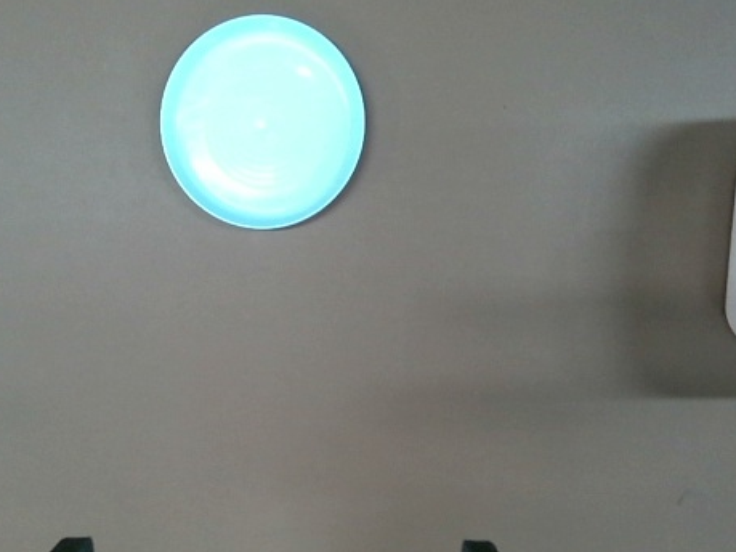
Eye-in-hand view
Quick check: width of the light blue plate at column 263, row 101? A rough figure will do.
Roughly 18 centimeters.
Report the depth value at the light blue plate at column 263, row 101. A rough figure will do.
It's 56 centimeters away.
